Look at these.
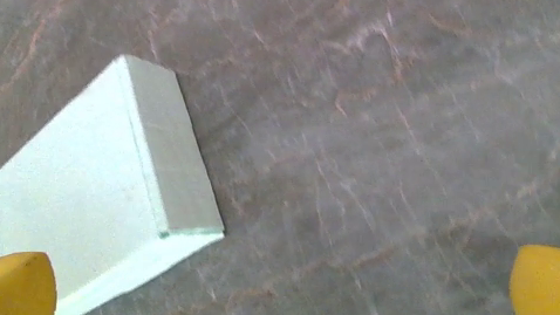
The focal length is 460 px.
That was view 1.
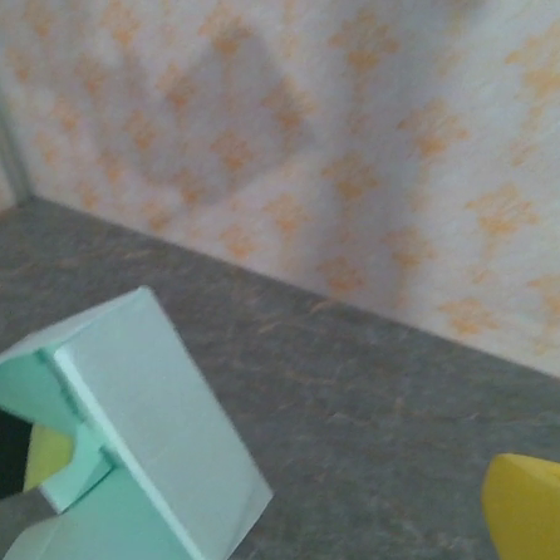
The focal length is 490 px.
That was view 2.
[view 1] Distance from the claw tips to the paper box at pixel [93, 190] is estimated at 18cm.
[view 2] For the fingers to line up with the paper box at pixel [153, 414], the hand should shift 3cm left.
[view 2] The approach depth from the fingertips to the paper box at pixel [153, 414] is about 7cm.
